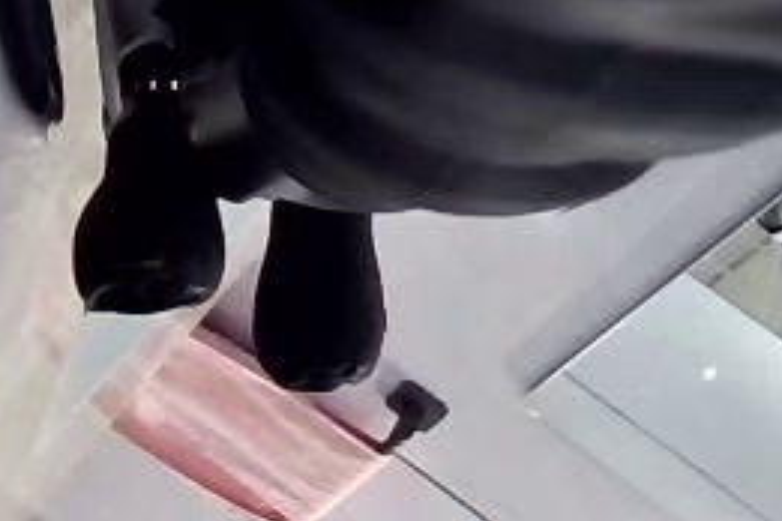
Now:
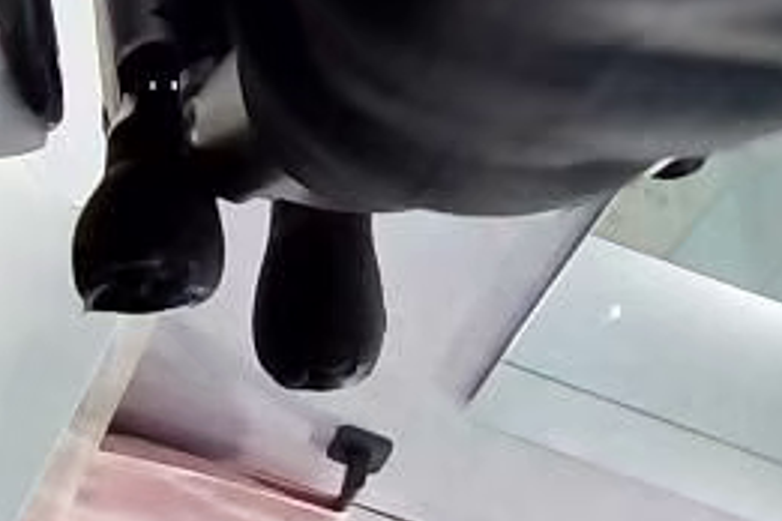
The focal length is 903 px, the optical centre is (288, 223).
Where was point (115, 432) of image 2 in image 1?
[207, 326]
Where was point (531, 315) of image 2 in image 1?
[611, 333]
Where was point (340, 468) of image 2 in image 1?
[393, 417]
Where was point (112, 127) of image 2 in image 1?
on the gripper
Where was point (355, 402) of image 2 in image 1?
[424, 363]
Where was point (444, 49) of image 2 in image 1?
on the gripper
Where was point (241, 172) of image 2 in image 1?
on the gripper
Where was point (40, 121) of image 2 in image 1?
on the gripper
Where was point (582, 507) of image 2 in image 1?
out of view
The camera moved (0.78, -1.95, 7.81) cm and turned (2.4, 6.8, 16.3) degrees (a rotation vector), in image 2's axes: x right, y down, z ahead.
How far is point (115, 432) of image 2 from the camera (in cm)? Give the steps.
Same point in image 1: (207, 326)
Lens distortion: small
Corrected for the turn = (207, 326) rotated by (-2.4, -6.8, -16.3) degrees = (137, 400)
Shift in y = 400 - 432 = -32 px
Pixels from centre = 400 - 223 = 177 px
Depth = (focal length · move down - pixels from centre · move ahead) / shift = (903 · (-1.95) - 177 · 7.81) / (-32) = (-1760.85 - 1382.37) / (-32) = -3143.22 / (-32) = 98.2 cm
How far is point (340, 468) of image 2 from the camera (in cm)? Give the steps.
Same point in image 1: (393, 417)
Lens distortion: small
Corrected for the turn = (393, 417) rotated by (-2.4, -6.8, -16.3) degrees = (343, 432)
Shift in y = 432 - 468 = -36 px
Pixels from centre = 432 - 223 = 209 px
Depth = (focal length · move down - pixels from centre · move ahead) / shift = (903 · (-1.95) - 209 · 7.81) / (-36) = (-1760.85 - 1632.29) / (-36) = -3393.14 / (-36) = 94.3 cm
